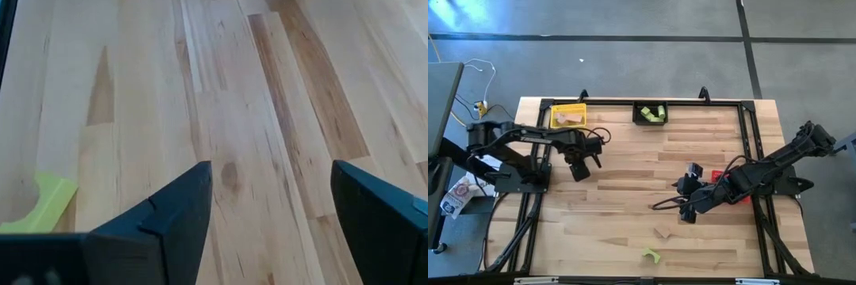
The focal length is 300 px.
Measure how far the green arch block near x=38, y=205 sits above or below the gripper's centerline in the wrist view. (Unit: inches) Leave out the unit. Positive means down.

4.2

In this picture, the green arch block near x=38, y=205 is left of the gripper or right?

left

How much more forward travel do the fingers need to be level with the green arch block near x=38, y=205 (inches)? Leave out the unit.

4.8

